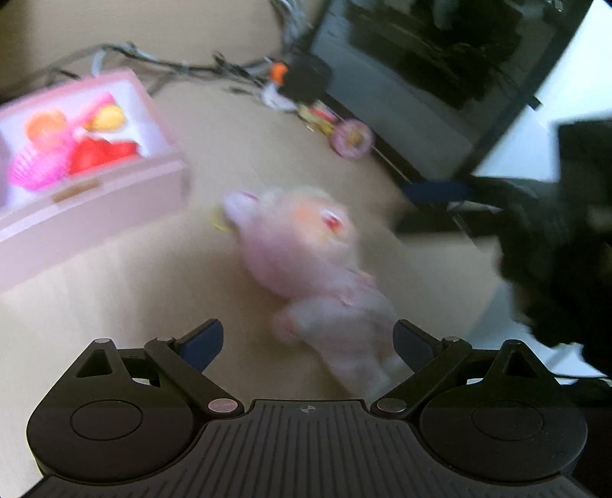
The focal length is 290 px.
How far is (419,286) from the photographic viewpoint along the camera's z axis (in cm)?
29.0

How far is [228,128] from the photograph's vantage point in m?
0.338

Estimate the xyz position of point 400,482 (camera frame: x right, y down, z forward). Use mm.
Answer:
(16, 41, 36)

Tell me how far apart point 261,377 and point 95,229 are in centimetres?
16.3

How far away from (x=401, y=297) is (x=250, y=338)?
0.153 metres

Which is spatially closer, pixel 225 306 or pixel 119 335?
pixel 119 335

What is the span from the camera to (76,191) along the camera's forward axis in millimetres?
141

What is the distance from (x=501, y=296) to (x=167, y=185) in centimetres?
42.7

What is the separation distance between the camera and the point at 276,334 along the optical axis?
0.204m

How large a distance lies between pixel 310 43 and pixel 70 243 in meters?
0.472

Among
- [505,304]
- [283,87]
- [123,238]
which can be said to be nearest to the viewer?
[123,238]

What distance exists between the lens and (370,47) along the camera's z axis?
1.162 ft

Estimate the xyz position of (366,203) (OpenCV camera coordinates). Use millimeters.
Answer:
(73, -56, 341)

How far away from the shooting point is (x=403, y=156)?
1.235 ft

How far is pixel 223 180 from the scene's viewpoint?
0.280 meters

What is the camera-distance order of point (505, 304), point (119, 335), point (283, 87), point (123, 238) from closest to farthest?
point (119, 335) < point (123, 238) < point (505, 304) < point (283, 87)

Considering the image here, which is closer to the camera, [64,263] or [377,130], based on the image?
[64,263]

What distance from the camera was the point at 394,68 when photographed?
0.341m

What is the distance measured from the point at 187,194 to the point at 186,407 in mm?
231

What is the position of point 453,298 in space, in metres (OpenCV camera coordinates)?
(0.171, 0.056, 0.299)

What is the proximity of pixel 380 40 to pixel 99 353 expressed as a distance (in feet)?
1.585

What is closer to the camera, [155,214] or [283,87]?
[155,214]

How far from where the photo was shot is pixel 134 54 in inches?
10.78
